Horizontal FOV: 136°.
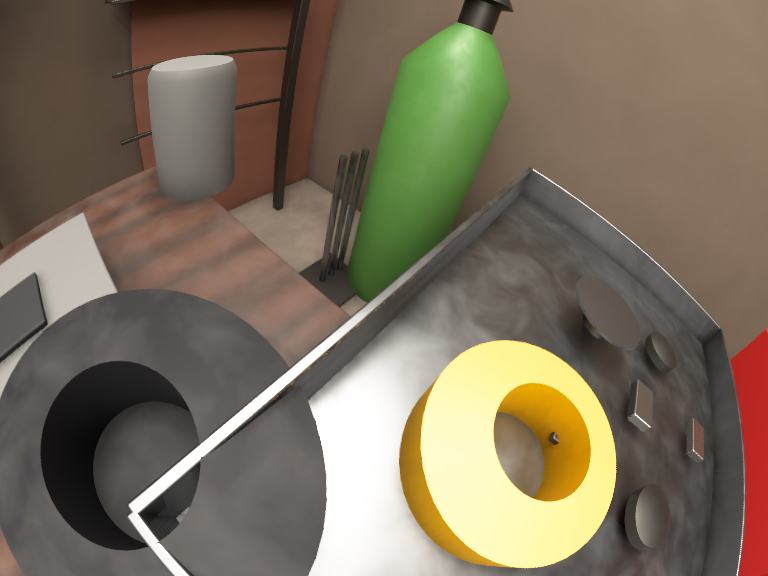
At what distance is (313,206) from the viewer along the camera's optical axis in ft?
5.18

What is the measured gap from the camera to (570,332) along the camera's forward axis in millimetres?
312

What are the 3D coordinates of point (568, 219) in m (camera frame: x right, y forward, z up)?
(0.317, 0.484, 0.118)

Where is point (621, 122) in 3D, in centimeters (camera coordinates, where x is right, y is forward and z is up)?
(75.2, 73.1, 52.4)

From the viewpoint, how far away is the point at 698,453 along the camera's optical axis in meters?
0.20

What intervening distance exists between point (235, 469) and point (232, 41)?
51.53 inches

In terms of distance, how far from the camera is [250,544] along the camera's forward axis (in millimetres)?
101

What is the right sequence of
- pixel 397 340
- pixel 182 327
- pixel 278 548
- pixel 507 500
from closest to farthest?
1. pixel 278 548
2. pixel 507 500
3. pixel 182 327
4. pixel 397 340

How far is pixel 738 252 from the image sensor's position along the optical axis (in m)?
0.61

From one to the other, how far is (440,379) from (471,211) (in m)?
1.18

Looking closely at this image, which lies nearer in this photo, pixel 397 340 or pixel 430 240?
pixel 397 340

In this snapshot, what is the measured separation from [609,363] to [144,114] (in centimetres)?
134.5

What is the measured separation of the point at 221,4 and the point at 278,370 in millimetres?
1241

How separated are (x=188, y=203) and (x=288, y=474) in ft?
1.02

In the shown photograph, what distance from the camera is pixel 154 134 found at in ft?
0.84

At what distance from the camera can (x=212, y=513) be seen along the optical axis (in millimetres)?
103

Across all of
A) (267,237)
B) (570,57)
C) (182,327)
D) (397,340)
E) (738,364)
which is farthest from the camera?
(267,237)

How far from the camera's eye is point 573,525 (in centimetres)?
13.2

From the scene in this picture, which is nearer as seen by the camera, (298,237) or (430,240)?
(430,240)

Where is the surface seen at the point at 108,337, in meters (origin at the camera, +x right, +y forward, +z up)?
(-0.162, 0.139, -0.029)

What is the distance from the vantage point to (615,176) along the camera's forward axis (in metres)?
0.83

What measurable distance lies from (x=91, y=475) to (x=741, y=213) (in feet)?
4.84
